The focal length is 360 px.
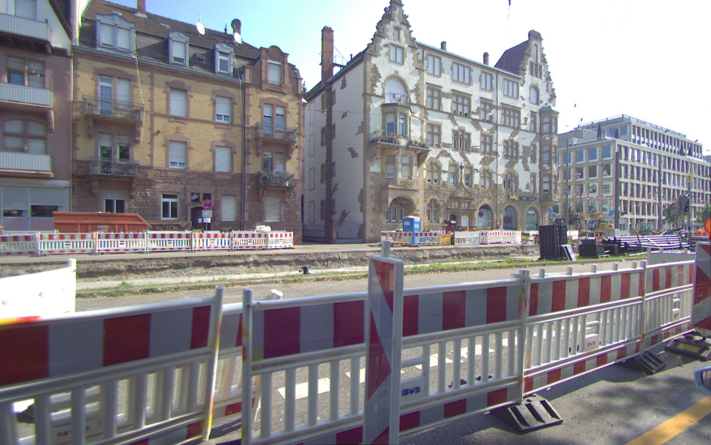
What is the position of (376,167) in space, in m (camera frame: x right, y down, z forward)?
(1.61, -4.97, 32.78)

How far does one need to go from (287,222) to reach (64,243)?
44.8 ft

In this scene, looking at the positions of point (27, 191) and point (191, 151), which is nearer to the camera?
point (27, 191)

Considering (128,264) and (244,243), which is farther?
(244,243)

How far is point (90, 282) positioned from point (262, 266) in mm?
5987

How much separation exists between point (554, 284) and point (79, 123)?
2713cm

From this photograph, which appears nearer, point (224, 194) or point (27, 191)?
point (27, 191)

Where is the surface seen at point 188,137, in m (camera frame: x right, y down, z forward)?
(-11.71, -5.84, 25.20)

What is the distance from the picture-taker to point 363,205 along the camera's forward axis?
32169mm

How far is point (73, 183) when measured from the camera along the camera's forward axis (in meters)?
21.9

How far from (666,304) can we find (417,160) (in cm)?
3122

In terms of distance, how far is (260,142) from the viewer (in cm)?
2739

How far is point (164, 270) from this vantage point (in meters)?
14.0

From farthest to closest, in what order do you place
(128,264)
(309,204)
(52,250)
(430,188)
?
1. (309,204)
2. (430,188)
3. (52,250)
4. (128,264)

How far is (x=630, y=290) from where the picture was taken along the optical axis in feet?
12.5

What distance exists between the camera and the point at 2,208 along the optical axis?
2037 cm

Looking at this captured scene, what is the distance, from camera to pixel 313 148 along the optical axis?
132 feet

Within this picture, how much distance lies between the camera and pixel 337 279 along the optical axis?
8.67 m

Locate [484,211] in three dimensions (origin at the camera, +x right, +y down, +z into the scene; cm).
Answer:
(1436, -146, 4158)

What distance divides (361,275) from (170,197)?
797 inches

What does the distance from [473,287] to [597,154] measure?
8830cm

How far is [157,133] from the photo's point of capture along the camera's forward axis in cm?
2414

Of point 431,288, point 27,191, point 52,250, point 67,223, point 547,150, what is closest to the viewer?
point 431,288
